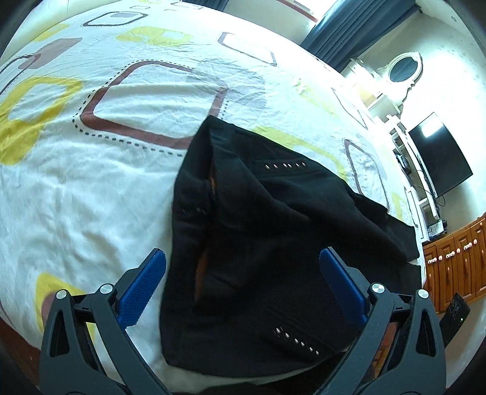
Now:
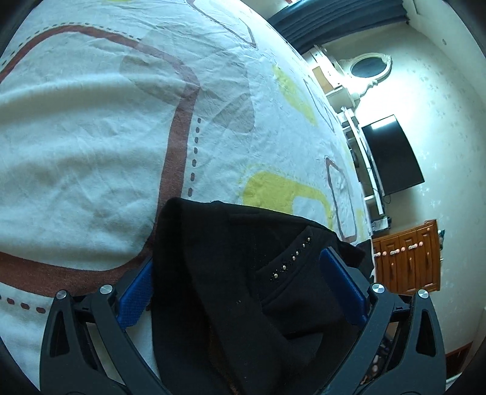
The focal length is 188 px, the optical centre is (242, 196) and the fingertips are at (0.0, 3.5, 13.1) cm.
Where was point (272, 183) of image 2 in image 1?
[276, 133]
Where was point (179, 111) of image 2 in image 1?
[217, 97]
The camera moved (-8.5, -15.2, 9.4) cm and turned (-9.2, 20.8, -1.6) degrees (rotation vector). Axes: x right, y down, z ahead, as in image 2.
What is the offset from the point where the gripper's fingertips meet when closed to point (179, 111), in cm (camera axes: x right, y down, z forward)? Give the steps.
In image 1: (217, 97)
Lens distortion: too large to triangulate
Depth by eye ≈ 14.0 cm
Right of the camera ≈ -5.3 cm
Down from the camera ≈ -7.1 cm
From the fingertips = (right, down, depth) − fingertips = (-5.3, -7.1, 14.0) − (0.0, 3.5, 13.1) = (-5.3, -10.6, 0.9) cm
Between the fingers? no
